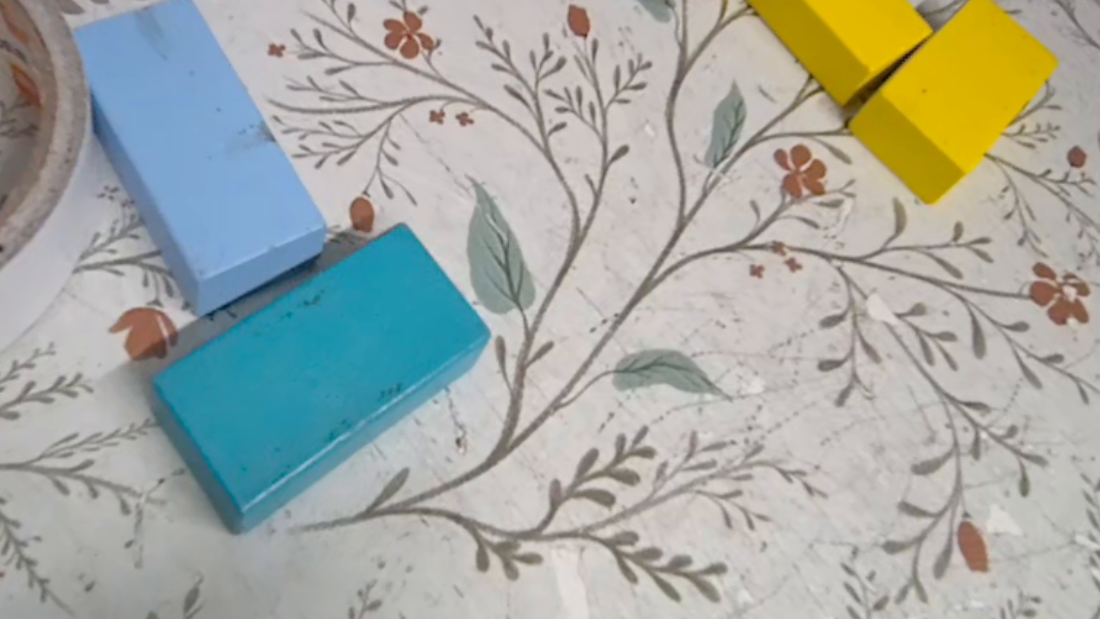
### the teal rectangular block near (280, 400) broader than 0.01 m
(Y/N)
Y

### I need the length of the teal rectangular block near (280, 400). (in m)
0.060 m

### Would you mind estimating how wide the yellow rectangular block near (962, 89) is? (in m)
0.030 m

